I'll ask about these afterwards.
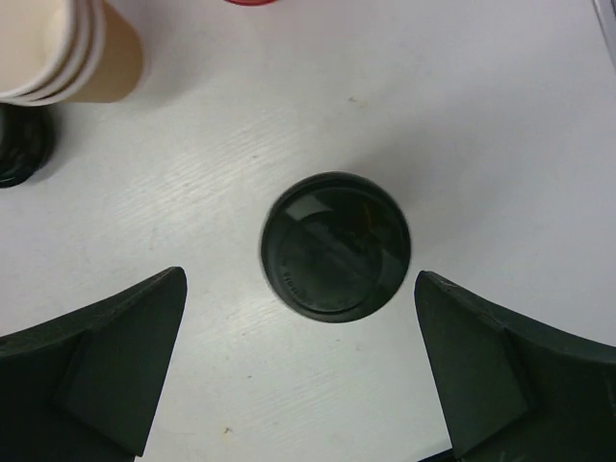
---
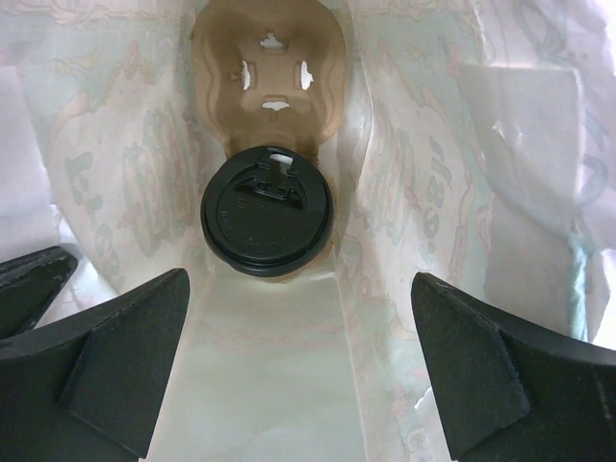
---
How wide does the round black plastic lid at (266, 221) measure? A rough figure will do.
9 cm
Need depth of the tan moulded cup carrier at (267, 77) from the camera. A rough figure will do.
29 cm
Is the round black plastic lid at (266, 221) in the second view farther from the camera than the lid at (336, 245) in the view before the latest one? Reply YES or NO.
YES
